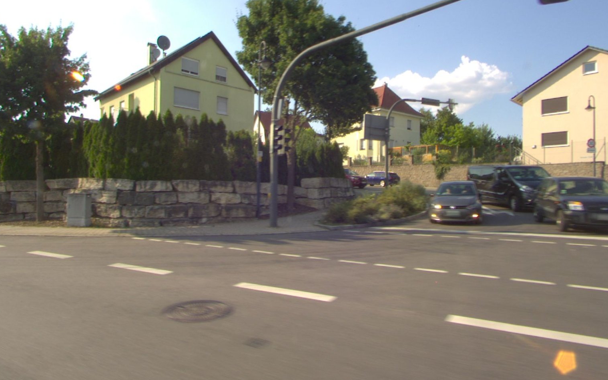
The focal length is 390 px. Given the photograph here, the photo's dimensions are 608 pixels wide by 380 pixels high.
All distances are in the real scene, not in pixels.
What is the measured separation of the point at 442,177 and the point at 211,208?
29719 mm

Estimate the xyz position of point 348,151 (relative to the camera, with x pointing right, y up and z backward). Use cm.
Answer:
(552, 471, -5040)

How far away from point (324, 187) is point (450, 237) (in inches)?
359

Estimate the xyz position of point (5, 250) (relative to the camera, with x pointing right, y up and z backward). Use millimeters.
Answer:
(-7053, -1374, -8831)

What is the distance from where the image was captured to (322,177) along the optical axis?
20.8 m

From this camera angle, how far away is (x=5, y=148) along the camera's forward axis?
16.7 meters

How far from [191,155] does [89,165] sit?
5.14m

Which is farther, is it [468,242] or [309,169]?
[309,169]

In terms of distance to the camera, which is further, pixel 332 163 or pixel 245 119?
pixel 245 119

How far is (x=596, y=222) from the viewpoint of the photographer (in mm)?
11014

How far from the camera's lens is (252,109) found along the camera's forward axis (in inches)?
1418

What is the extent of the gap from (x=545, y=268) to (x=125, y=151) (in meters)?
13.9

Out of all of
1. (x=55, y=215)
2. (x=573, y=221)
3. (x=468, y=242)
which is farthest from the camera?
(x=55, y=215)

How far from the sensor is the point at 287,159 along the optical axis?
2026cm

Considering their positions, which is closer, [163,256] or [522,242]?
[163,256]

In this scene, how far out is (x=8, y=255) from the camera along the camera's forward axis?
8.24m

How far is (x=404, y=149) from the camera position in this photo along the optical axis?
51.8 meters

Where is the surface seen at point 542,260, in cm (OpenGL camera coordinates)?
(459, -130, -797)

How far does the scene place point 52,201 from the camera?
16.5m

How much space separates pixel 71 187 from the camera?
16530 mm

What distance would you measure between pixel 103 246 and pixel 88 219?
17.2 feet

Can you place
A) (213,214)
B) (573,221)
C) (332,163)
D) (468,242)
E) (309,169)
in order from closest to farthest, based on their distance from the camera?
(468,242) → (573,221) → (213,214) → (309,169) → (332,163)

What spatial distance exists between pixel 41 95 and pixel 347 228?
12.2 metres
